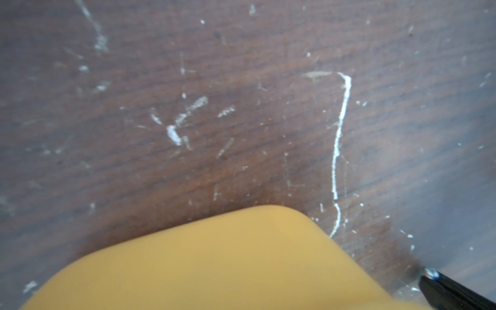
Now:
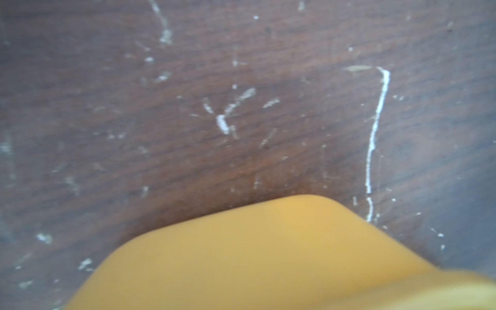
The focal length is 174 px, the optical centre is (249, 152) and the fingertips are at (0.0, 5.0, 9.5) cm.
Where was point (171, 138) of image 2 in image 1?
[117, 151]
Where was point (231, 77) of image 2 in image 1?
[180, 86]
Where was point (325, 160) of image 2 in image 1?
[288, 168]
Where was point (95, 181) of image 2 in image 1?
[33, 200]
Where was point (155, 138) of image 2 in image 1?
[98, 152]
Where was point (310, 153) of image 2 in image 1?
[271, 161]
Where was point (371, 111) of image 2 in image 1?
[334, 117]
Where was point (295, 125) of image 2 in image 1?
[253, 134]
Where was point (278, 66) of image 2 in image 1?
[230, 73]
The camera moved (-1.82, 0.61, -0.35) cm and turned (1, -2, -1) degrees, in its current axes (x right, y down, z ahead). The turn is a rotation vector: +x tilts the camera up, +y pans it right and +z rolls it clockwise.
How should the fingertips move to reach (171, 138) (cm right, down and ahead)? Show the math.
Match in image 1: (117, 151)
Lens distortion: small
Corrected for the turn = (117, 151) rotated by (-1, 2, 1) degrees = (126, 152)
Shift in x = 126 - 171 = -45 px
Pixels from centre = 126 - 249 = -123 px
Depth = (focal length · move right - pixels from centre · move ahead) / shift = (174 · (-1.82) - (-123) · (-0.35)) / (-45) = (-316.68 - 43.05) / (-45) = -359.73 / (-45) = 8.0 cm
Right of the camera = (x - centre x) · depth / focal length = (171 - 249) · 8.0 / 174 = -3.6 cm
Down from the camera = (y - centre y) · depth / focal length = (138 - 152) · 8.0 / 174 = -0.6 cm
From the fingertips = (right, down, depth) - fingertips = (-3.6, -0.6, 8.0) - (0.0, 5.0, 9.5) = (-3.6, -5.6, -1.5) cm
Would the fingertips close on that exact spot? no
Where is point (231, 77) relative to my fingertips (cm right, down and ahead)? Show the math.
Match in image 1: (180, 86)
Lens distortion: small
Corrected for the turn = (180, 86) rotated by (-1, 2, 1) degrees = (188, 89)
Shift in x = 188 - 231 = -43 px
Pixels from centre = 188 - 249 = -61 px
Depth = (focal length · move right - pixels from centre · move ahead) / shift = (174 · (-1.82) - (-61) · (-0.35)) / (-43) = (-316.68 - 21.35) / (-43) = -338.03 / (-43) = 7.9 cm
Right of the camera ≈ -0.8 cm
Down from the camera ≈ -3.2 cm
From the fingertips = (right, down, depth) - fingertips = (-0.8, -3.2, 7.9) - (0.0, 5.0, 9.5) = (-0.8, -8.2, -1.6) cm
Would the fingertips close on that exact spot? no
